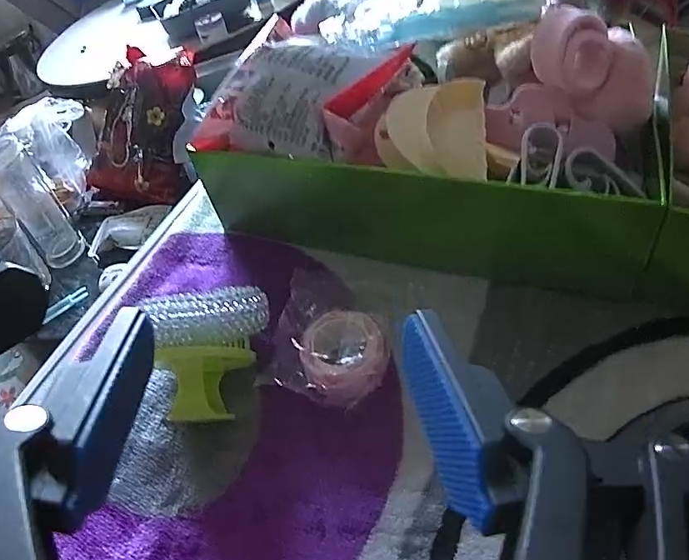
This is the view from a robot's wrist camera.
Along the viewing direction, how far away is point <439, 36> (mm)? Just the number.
256

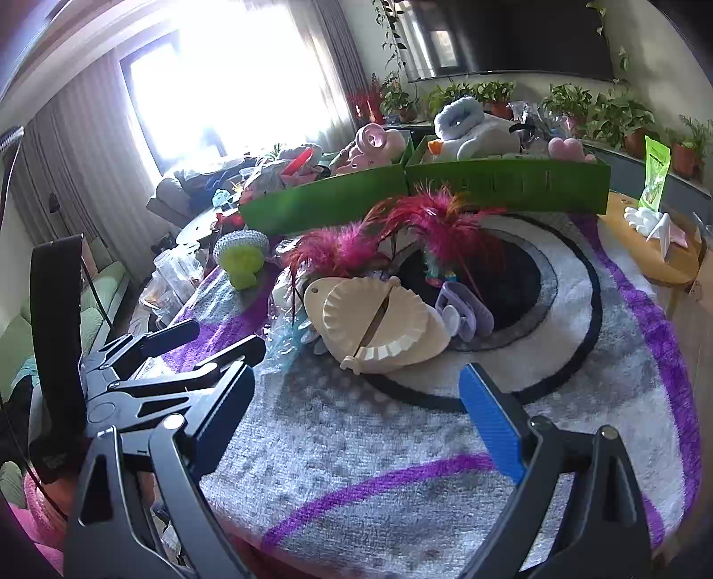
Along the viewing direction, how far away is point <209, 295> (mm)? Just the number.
342

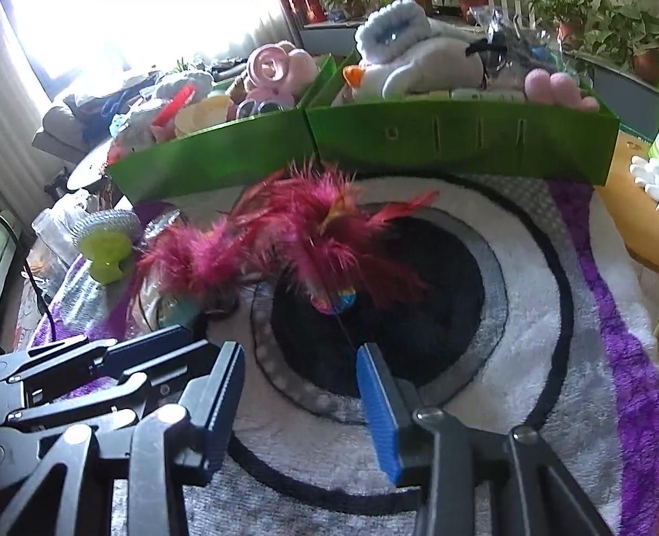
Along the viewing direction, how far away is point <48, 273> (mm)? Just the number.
567

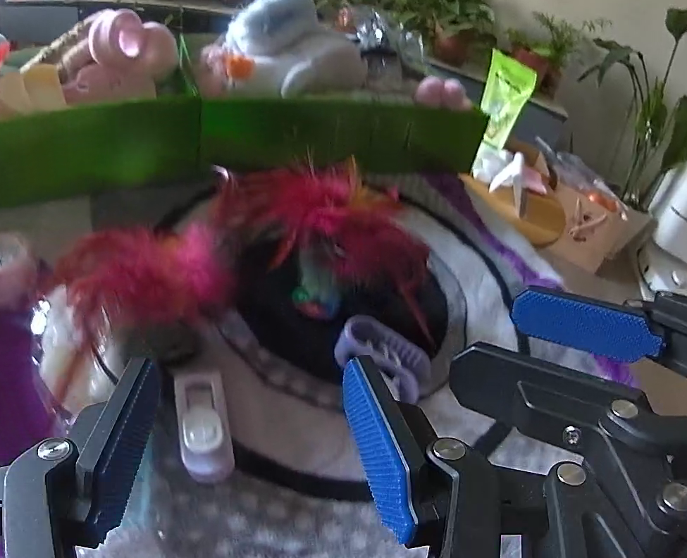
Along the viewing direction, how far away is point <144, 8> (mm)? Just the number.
1387

